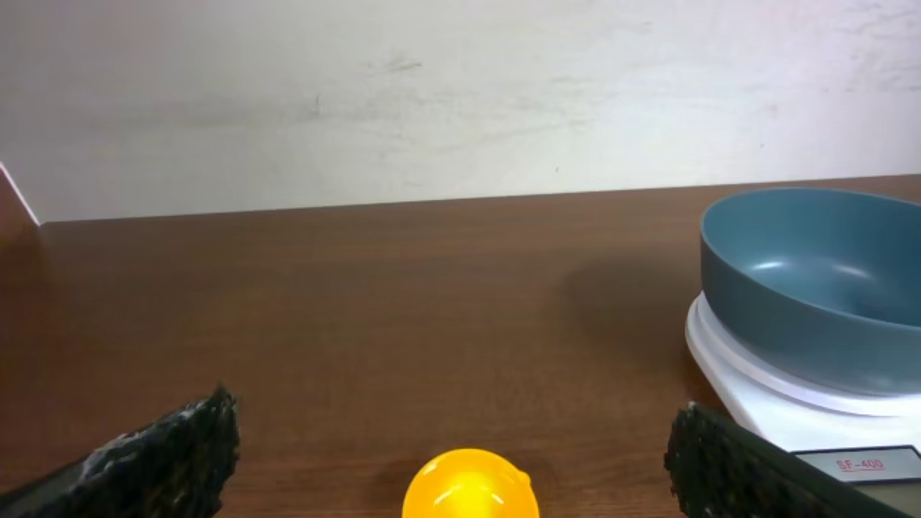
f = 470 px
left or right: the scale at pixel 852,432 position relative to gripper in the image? right
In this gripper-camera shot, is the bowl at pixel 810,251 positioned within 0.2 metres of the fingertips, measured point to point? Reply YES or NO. NO
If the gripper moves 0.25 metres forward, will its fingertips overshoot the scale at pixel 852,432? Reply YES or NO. YES
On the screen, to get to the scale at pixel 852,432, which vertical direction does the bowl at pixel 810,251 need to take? down
